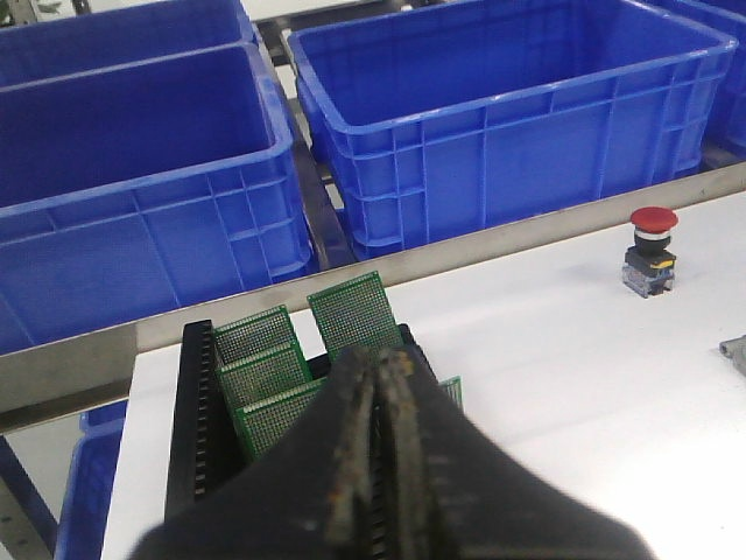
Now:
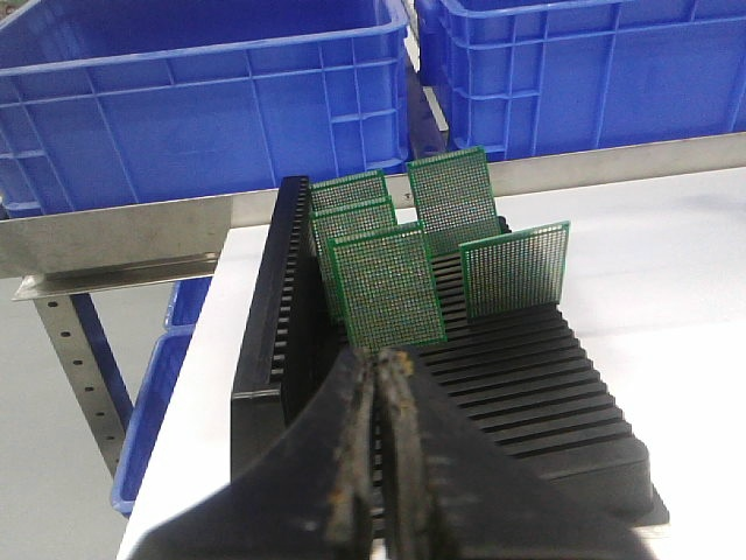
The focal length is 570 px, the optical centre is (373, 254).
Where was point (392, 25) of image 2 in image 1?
[277, 147]
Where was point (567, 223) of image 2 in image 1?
[458, 378]
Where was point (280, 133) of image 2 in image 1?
[177, 257]
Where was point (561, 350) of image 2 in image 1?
hidden
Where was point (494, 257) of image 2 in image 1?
hidden
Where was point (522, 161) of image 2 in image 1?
[419, 249]
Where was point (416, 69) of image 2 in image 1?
[309, 146]
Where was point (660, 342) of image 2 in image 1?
[556, 445]
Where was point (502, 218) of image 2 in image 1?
[404, 326]
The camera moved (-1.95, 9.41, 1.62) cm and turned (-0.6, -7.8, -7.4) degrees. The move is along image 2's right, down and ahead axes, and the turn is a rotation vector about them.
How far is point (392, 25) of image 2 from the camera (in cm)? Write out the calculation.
Same point in image 1: (277, 147)
Lens distortion: small
Without the rotation = (277, 147) rotated by (0.6, 7.8, 7.4) degrees = (370, 136)
Shift in y = 136 - 25 = 111 px
Pixels from centre = 136 - 254 = -118 px
Depth = (focal length * move down - pixels from centre * move ahead) / shift = (570 * 9.41 - (-118) * 1.62) / 111 = (5363.7 - (-191.16)) / 111 = 5554.86 / 111 = 50.0 cm
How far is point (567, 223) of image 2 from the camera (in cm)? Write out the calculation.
Same point in image 1: (458, 378)
Lens distortion: small
Without the rotation = (458, 378) rotated by (0.6, 7.8, 7.4) degrees = (522, 390)
Shift in y = 390 - 223 = 167 px
Pixels from centre = 390 - 254 = 136 px
Depth = (focal length * move down - pixels from centre * move ahead) / shift = (570 * 9.41 - 136 * 1.62) / 167 = (5363.7 - 220.32) / 167 = 5143.38 / 167 = 30.8 cm
